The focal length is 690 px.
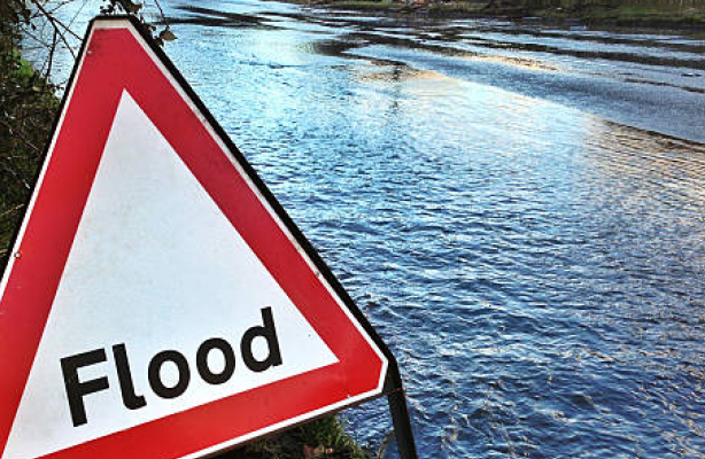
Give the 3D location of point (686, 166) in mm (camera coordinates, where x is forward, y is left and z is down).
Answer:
(6247, -2988, -559)

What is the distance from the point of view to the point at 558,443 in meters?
2.43

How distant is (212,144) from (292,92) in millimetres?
8267

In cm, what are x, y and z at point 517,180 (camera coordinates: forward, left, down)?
(569, -135, -40)

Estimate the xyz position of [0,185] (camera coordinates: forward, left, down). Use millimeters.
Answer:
(3133, 1591, -199)

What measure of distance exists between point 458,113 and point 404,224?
4.18m

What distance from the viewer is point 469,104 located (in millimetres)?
9030

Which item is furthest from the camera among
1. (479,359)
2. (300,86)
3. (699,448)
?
(300,86)

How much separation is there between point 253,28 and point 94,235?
68.0 feet

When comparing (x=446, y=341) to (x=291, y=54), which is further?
(x=291, y=54)

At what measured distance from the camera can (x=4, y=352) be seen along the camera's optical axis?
50.9 inches

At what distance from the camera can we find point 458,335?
3.19 meters

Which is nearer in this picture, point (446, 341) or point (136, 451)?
point (136, 451)

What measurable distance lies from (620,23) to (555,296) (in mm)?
23298

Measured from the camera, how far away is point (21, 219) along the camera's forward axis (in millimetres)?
1319

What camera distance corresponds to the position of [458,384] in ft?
9.16

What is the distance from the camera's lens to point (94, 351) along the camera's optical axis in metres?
1.37

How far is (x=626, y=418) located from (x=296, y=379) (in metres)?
1.59

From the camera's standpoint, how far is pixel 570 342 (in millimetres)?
3133

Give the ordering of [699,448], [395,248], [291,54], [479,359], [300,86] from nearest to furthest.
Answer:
[699,448], [479,359], [395,248], [300,86], [291,54]

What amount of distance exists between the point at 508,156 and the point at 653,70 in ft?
24.7

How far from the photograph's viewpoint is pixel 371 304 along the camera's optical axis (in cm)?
347

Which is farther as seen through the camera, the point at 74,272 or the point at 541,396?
the point at 541,396
